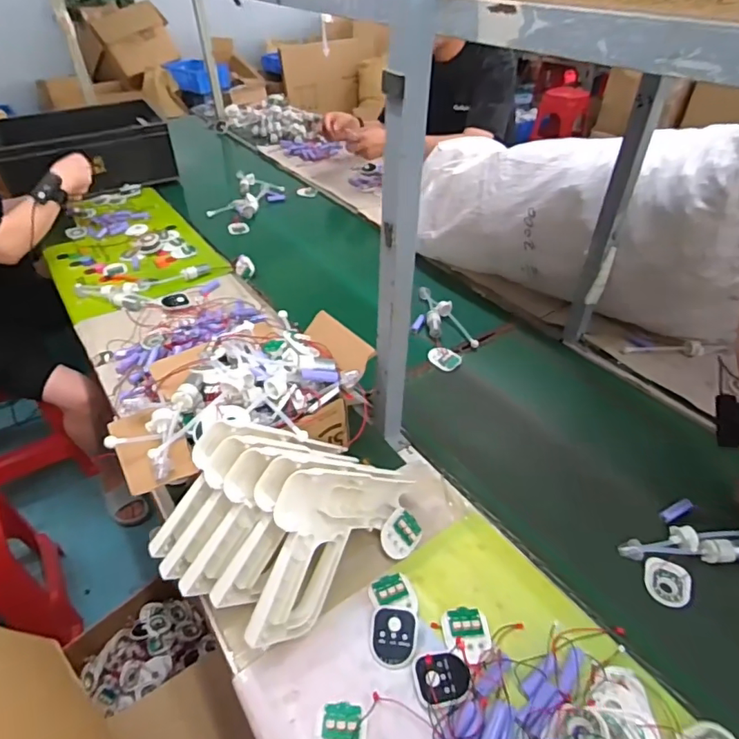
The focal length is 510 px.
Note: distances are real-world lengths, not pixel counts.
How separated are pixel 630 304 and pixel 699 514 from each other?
1.326ft

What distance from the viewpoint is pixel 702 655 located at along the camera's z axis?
0.566m

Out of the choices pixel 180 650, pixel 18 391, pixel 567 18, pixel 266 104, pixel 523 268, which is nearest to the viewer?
pixel 567 18

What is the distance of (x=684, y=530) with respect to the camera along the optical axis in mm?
645

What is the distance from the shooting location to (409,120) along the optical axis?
505mm

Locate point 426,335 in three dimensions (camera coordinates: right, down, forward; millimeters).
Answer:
(111, -67, 1003)

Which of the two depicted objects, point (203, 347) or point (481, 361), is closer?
point (203, 347)

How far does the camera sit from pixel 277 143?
1.900m

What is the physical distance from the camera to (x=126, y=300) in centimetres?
105.8

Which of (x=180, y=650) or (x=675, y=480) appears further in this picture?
(x=180, y=650)

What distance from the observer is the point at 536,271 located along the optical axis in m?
1.031

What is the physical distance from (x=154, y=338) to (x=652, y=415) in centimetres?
84.8

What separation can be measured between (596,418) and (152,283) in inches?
36.33

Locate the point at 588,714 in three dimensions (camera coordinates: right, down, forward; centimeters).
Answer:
(20.3, 31.9, 47.6)

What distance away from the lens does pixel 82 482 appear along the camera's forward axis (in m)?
1.543

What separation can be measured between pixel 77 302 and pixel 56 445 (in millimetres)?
645

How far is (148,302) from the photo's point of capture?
1.035 metres

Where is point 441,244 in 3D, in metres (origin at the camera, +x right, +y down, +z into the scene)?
(0.164, -0.285, 1.170)

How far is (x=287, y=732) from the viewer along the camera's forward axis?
49.3cm

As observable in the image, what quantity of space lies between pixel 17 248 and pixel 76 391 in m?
0.355

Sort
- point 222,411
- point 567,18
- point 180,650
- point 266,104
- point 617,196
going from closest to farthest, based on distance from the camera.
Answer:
point 567,18
point 222,411
point 617,196
point 180,650
point 266,104

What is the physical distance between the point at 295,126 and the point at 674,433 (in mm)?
1740

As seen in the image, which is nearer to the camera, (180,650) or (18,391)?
(180,650)
